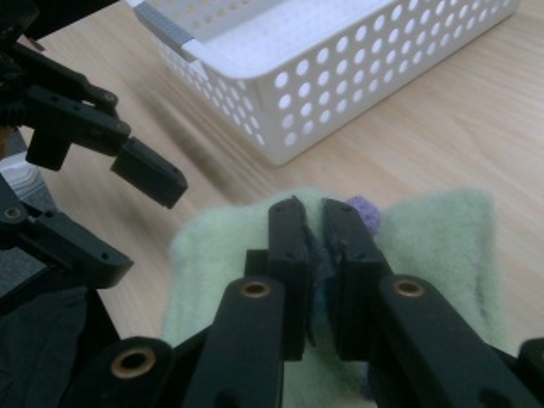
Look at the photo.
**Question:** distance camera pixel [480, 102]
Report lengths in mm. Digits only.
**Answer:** 261

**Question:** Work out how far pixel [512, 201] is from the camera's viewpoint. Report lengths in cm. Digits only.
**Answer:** 21.3

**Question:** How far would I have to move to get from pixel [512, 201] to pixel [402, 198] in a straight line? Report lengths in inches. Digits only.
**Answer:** 2.4

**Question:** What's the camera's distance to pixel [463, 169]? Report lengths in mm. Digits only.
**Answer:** 232

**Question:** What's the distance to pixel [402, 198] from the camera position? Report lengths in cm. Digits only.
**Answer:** 22.8

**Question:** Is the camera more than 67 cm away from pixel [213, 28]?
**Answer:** no

